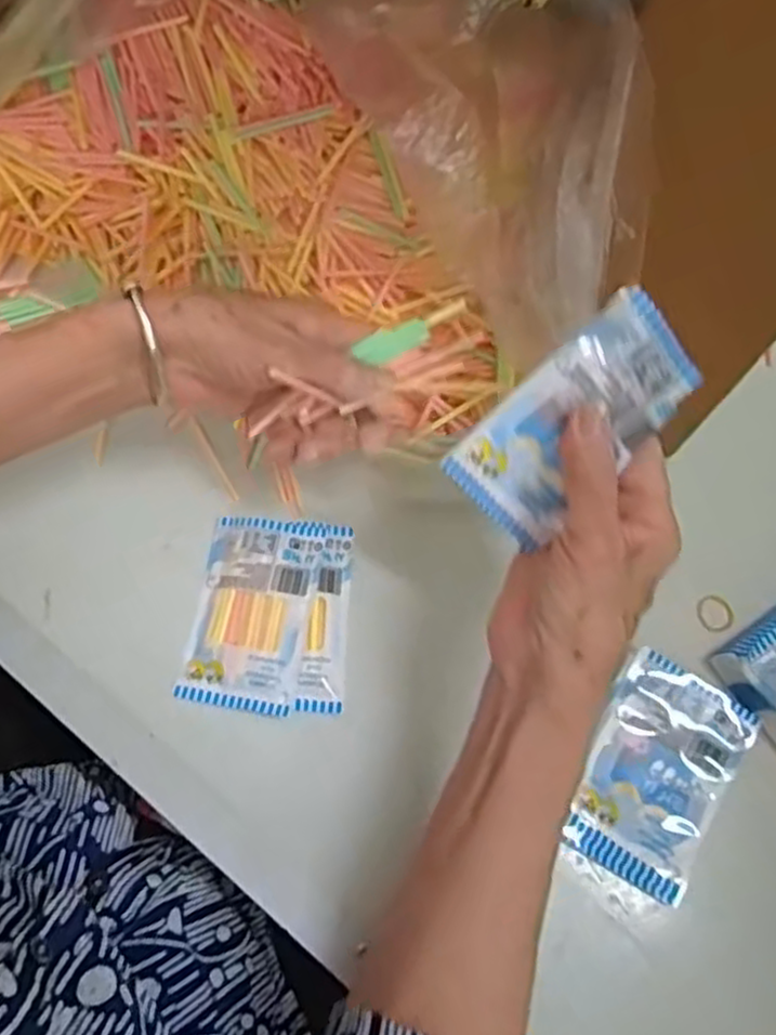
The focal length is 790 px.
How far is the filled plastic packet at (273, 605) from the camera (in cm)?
43.1
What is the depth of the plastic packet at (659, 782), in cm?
40.6
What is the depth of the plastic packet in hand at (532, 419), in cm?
32.8
